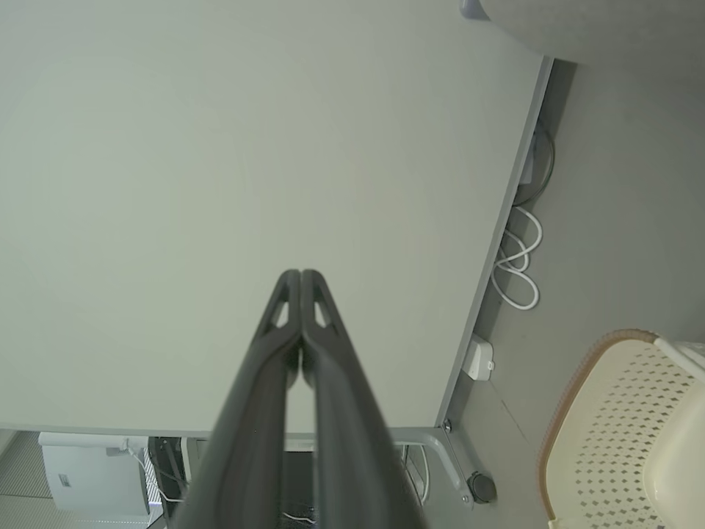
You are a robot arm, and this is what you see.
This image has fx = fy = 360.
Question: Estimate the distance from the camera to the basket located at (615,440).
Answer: 48.4 centimetres

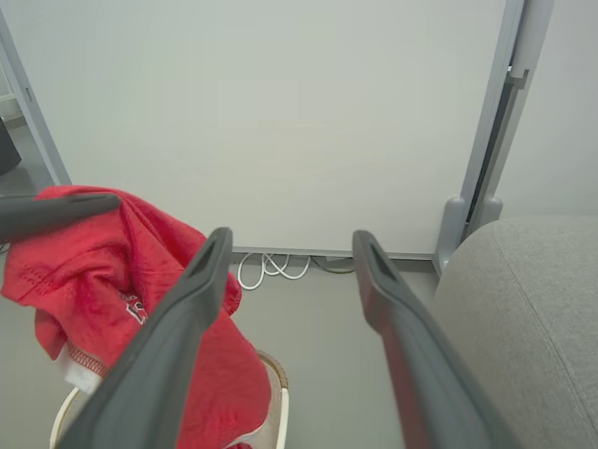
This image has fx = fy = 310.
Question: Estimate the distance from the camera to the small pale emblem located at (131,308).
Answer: 17.5 centimetres

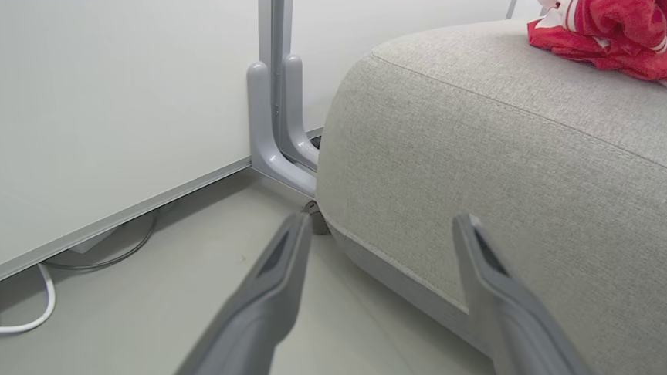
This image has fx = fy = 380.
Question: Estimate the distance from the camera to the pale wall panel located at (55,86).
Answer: 42.9 centimetres

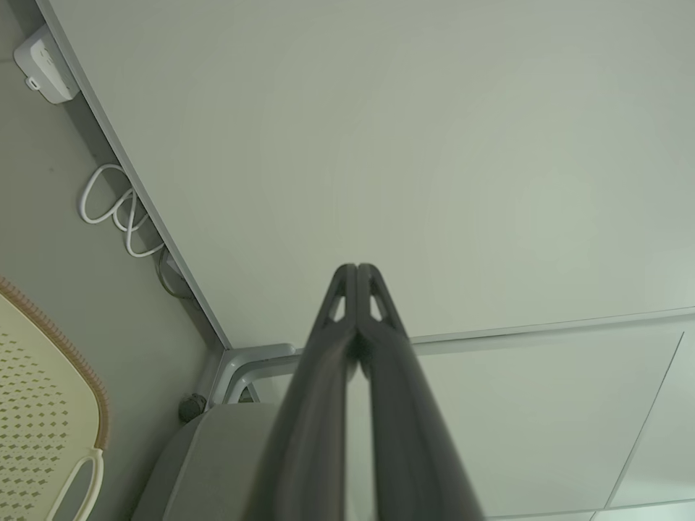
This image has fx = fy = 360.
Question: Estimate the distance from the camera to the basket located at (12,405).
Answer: 43.6 centimetres

